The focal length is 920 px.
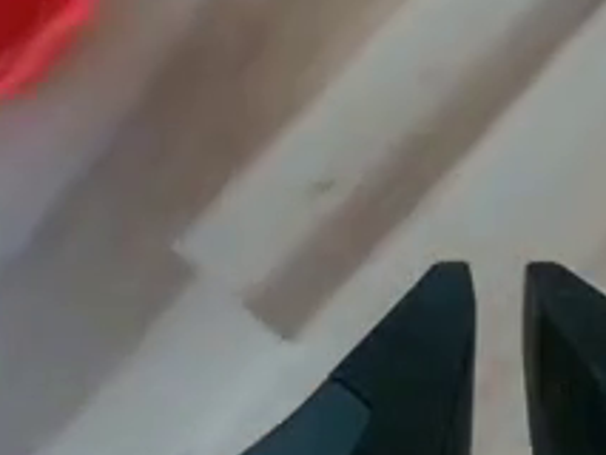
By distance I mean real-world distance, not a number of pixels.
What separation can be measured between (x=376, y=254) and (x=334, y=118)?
1.67 inches

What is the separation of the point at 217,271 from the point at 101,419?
0.053 metres

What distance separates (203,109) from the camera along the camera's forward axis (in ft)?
0.875

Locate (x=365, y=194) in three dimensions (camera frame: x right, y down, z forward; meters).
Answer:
(0.019, -0.010, 0.273)

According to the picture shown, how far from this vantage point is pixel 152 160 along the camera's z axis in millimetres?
267

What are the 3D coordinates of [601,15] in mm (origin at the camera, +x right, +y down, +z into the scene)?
(92, -65, 271)

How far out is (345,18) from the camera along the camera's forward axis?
266mm

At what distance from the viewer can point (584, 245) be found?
0.920 ft

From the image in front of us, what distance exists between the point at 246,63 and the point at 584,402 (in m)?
0.201

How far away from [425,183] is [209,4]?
8.1 centimetres

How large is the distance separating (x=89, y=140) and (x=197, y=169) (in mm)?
31

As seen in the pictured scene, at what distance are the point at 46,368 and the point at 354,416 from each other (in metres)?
0.219

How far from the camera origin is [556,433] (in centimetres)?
8.9

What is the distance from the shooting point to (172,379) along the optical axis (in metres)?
0.276

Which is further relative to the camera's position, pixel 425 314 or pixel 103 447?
pixel 103 447

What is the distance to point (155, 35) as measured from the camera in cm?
26.3

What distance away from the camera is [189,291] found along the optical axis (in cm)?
27.3

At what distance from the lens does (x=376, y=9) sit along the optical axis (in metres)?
0.266

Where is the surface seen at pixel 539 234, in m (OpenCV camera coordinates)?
(0.073, 0.002, 0.279)

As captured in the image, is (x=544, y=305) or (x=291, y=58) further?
(x=291, y=58)

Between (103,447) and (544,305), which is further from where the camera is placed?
(103,447)
